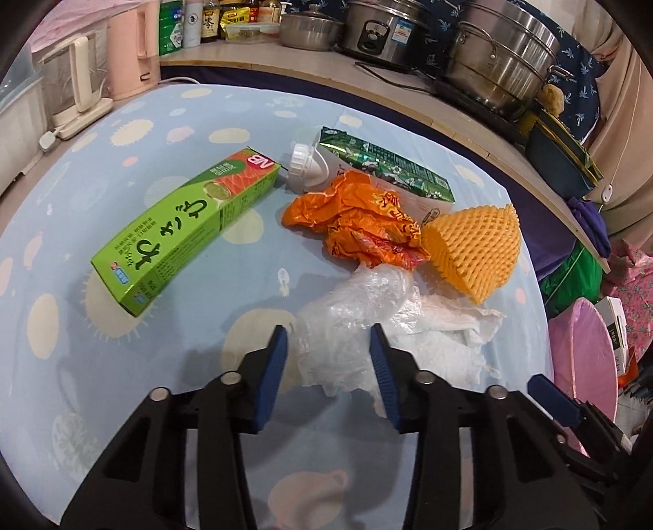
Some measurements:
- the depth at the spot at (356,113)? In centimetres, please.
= 32.6
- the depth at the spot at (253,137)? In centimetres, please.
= 24.2
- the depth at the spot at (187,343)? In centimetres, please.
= 12.3
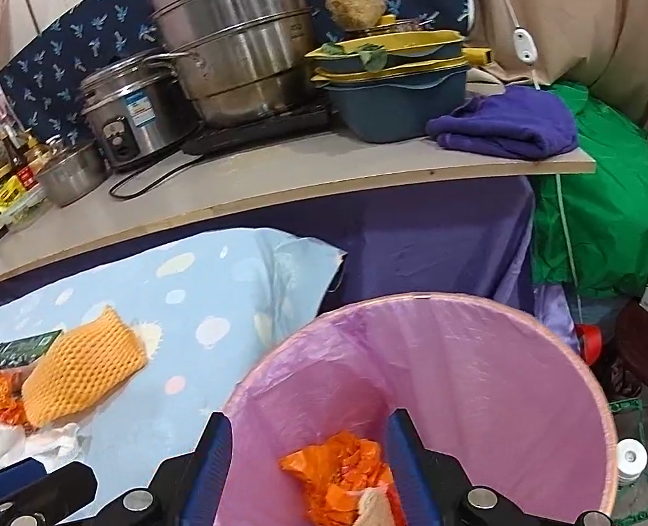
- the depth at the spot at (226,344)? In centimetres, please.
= 34.4
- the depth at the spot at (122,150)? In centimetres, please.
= 79.9
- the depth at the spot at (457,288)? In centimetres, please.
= 65.8
